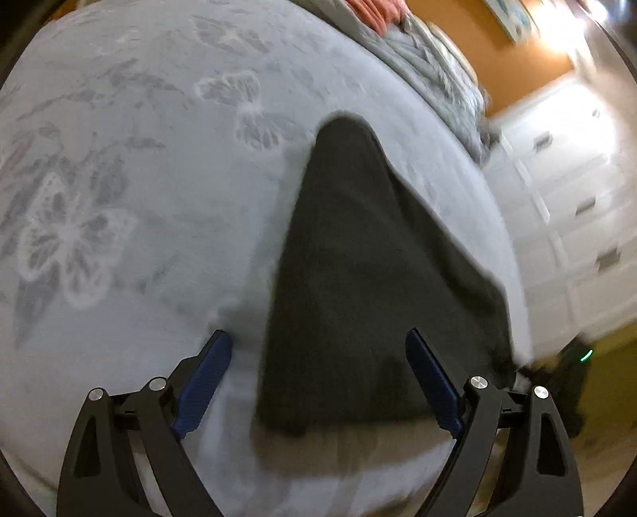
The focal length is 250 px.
Estimate the distance from the camera to the spot at pixel 217,322. 102 mm.
I want to know how far the spot at pixel 346,60 is from the camera. 417 mm.
the bed at 139,198 further than 45 mm from cam
Reply YES or NO. YES.
Which has more distance from the camera: the spot at pixel 217,66 or the spot at pixel 276,349? The spot at pixel 217,66.
Is the spot at pixel 229,274 less than 52 mm out from the lens? Reply YES or NO. NO.
Is it the case that the spot at pixel 254,356 is closer to the camera than the spot at pixel 338,228? Reply YES or NO. YES.
